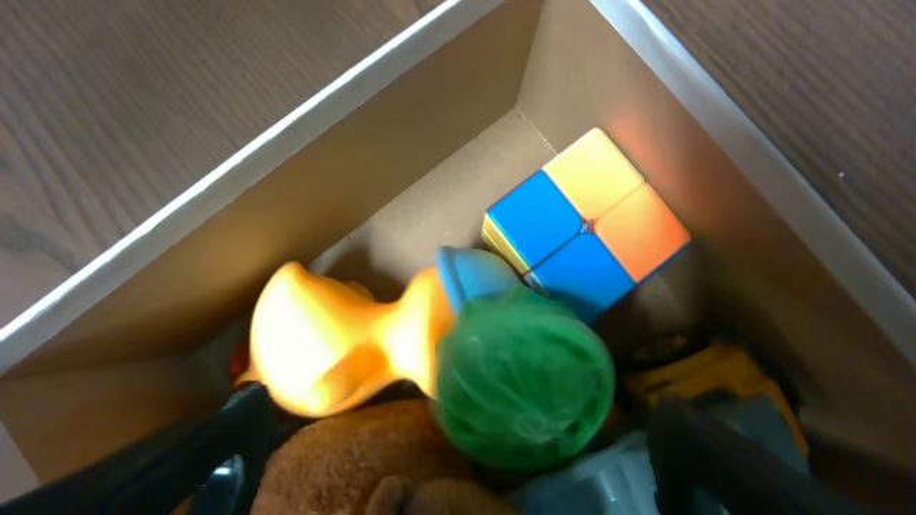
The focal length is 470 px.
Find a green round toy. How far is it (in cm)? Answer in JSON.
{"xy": [525, 369], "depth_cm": 12.2}
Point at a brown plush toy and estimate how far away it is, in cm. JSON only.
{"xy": [369, 462], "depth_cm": 12.9}
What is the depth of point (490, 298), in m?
0.137
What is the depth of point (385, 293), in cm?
20.3
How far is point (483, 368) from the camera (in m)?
0.124
